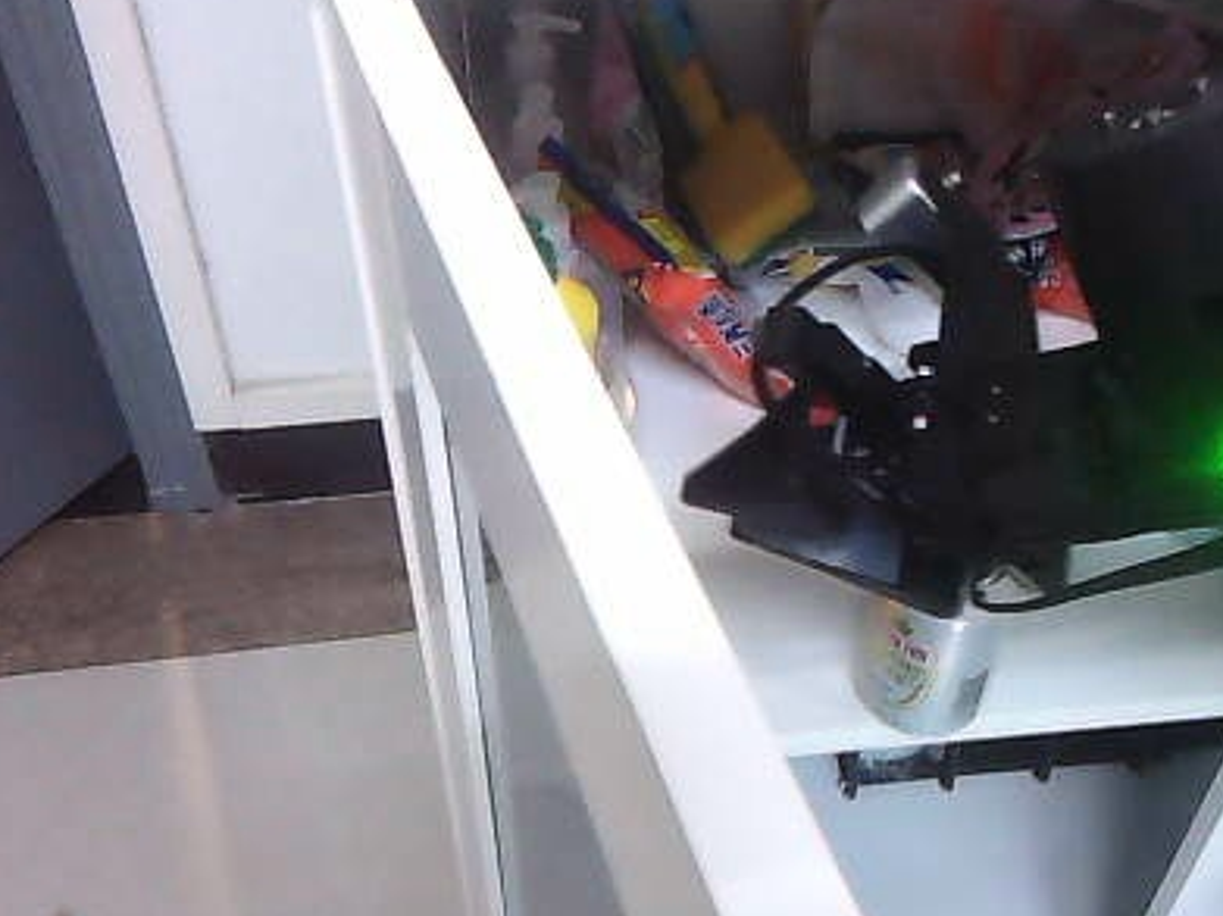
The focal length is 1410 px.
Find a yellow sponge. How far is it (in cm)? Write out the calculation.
Location: (749, 192)
Edges: (698, 221), (788, 153)
Apparent size = √((788 - 698)² + (221 - 153)²) = 113 px
Actual size ≈ 7.5 cm
Depth = focal length · actual size / apparent size = 1410 · 7.5 / 113 = 93.6 cm
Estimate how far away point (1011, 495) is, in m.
0.40
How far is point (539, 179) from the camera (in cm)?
78.9
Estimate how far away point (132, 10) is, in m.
1.11
